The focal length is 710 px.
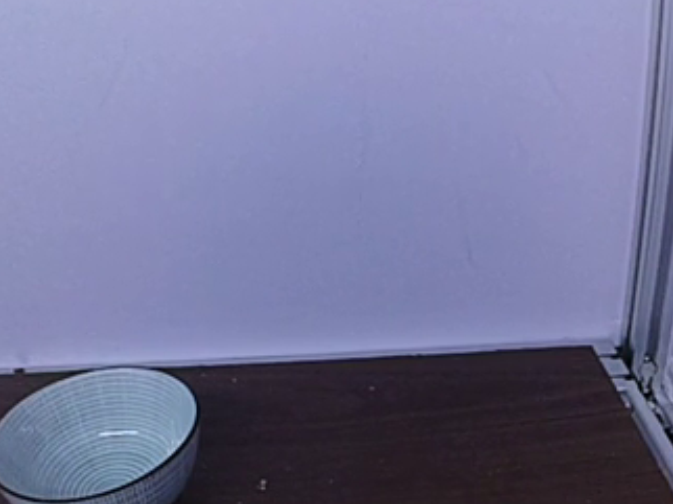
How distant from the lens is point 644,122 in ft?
1.466

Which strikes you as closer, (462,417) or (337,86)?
(462,417)

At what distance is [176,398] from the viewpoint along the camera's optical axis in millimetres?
356

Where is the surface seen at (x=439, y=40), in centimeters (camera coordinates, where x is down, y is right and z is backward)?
(-13.6, 6.2, -43.9)

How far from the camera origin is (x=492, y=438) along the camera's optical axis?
0.391m

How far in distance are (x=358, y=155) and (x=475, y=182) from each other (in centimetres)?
8.1

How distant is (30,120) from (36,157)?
0.088 ft

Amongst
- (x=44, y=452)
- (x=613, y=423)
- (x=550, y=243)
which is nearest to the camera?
(x=44, y=452)

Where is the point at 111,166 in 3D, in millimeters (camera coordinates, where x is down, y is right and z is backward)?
(-60, -156, -475)

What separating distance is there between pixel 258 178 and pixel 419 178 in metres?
0.108

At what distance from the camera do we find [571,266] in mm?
489

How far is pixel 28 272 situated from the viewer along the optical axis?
0.504 meters

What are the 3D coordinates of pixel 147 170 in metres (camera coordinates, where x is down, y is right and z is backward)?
(-0.057, -0.130, -0.475)

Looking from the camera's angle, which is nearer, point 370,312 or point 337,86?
point 337,86

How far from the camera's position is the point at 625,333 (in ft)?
1.635

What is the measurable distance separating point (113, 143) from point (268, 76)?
115mm

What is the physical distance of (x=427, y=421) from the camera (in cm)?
41.1

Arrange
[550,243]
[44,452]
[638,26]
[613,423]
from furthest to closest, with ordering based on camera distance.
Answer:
[550,243], [638,26], [613,423], [44,452]

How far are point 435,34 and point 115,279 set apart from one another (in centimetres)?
27.9

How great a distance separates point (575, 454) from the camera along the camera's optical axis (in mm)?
368

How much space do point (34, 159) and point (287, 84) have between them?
0.188 metres

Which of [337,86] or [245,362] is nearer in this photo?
[337,86]

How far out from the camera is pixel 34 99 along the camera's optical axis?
18.10 inches
